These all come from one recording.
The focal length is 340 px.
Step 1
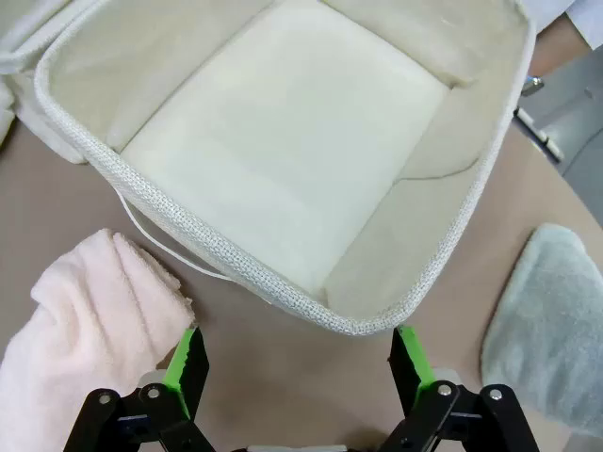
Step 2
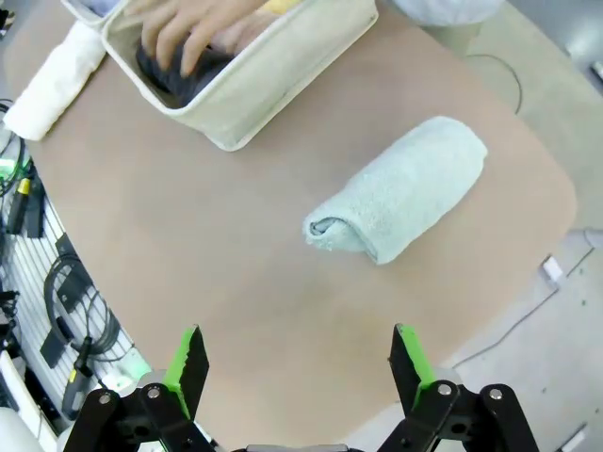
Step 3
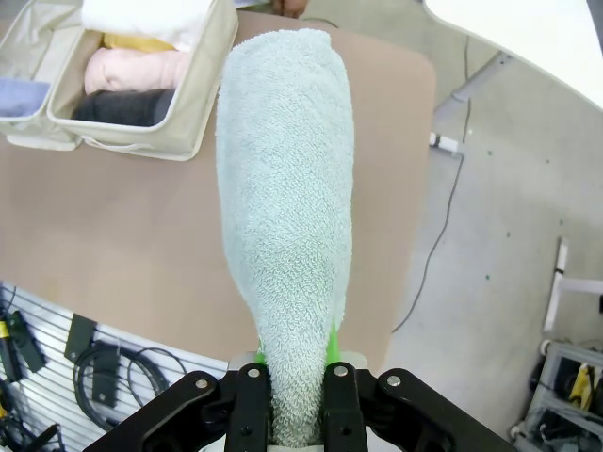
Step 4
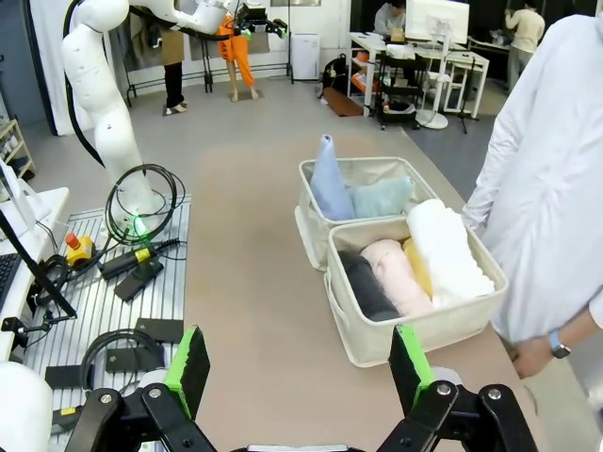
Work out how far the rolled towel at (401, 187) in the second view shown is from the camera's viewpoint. 9.3 inches.
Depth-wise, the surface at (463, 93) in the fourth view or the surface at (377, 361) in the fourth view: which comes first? The surface at (377, 361) in the fourth view.
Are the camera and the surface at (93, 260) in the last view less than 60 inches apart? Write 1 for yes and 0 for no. 1
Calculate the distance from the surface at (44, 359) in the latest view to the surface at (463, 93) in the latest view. 157.6 inches.
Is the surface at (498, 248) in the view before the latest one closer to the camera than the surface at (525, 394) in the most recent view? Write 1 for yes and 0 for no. 0
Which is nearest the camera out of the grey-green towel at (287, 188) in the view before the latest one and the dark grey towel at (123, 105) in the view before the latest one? The grey-green towel.
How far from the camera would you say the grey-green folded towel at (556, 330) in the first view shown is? 7.9 inches.
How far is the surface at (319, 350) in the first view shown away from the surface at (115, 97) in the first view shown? 9.3 inches.
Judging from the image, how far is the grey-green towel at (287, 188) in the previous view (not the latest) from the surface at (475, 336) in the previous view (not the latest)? 65.1 inches.
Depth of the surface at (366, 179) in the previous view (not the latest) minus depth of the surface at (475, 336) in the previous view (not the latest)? -36.6 inches.
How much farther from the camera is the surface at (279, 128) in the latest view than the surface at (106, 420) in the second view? 116.4 inches.
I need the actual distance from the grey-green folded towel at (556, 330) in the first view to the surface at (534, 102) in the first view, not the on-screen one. 68.2 inches.
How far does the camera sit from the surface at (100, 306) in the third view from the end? 24.5 inches.
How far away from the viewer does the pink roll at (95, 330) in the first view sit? 6.2 inches.
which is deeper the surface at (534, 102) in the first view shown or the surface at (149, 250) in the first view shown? The surface at (534, 102) in the first view shown.
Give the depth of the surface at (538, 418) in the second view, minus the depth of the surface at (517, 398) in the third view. -13.8 inches.
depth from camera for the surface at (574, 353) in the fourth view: 54.1 inches.
